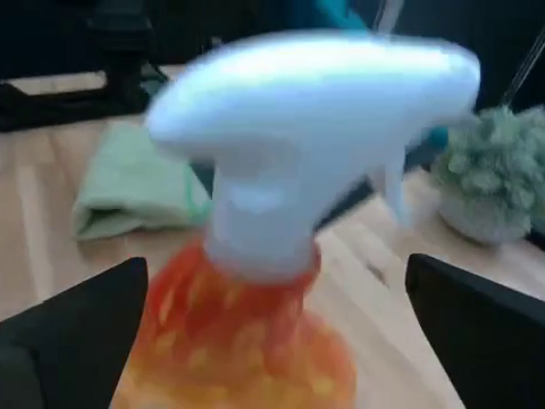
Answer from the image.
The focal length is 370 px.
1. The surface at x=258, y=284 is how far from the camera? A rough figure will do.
16 centimetres
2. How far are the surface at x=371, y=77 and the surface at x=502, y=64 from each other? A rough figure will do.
272 centimetres
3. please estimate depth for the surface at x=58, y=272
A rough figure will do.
33 centimetres
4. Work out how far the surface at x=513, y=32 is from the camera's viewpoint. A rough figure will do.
222 centimetres
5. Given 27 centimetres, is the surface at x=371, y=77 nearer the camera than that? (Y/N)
Y
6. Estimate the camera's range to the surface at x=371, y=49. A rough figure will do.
12 centimetres
